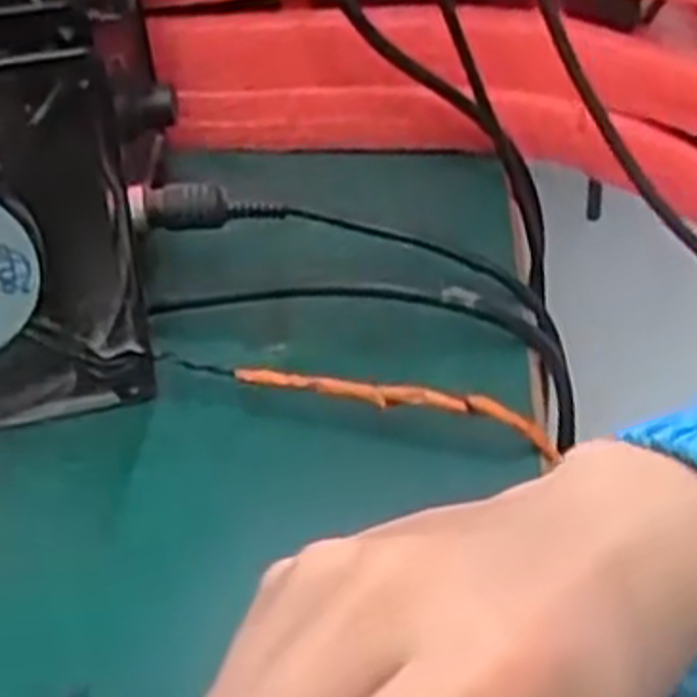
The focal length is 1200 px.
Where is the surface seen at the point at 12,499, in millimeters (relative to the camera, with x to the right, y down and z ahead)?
(-104, 47, 364)

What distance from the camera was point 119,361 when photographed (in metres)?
0.39

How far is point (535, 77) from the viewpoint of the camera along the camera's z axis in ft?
1.73

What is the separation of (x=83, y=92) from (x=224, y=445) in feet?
0.38

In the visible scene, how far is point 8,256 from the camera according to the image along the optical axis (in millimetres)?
356

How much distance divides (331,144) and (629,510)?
0.31 metres

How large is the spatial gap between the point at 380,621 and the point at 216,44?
0.37 m

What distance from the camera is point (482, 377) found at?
0.43m

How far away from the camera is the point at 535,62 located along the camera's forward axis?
0.53 metres

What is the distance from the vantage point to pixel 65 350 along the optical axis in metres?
0.38

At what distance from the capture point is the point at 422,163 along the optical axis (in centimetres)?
53.2

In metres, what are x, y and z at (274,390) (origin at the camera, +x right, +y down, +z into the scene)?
(-0.025, 0.015, 0.392)

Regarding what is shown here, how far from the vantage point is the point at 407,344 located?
1.402 feet

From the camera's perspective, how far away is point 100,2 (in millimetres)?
403

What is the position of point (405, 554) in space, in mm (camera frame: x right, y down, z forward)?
(10, 37, 213)

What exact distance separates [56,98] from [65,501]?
11.8cm
